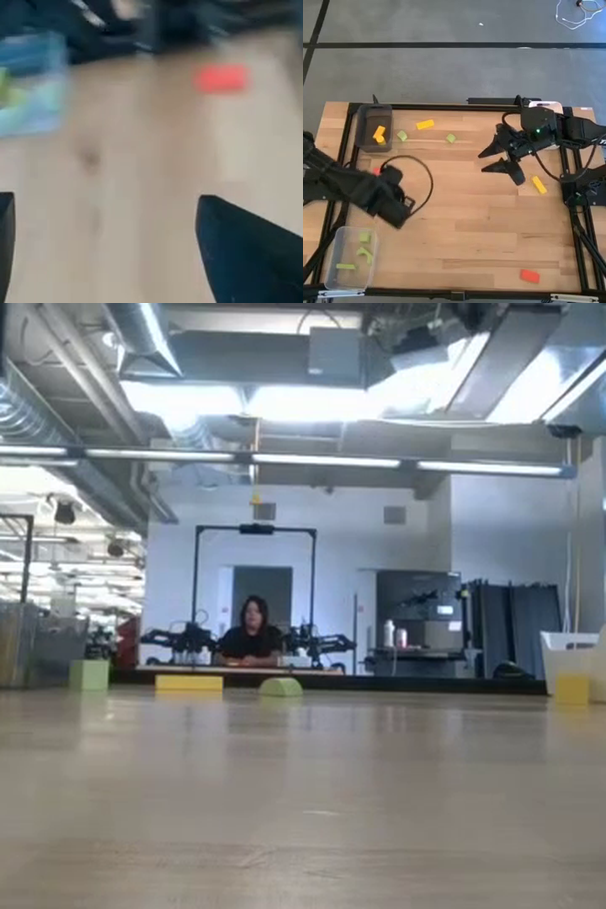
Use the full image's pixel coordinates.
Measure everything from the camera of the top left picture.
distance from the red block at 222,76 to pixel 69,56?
24.0 cm.
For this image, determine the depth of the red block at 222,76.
58.6 cm.
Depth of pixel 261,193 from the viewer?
48.4 cm.
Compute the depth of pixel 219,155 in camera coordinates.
52.3 cm.
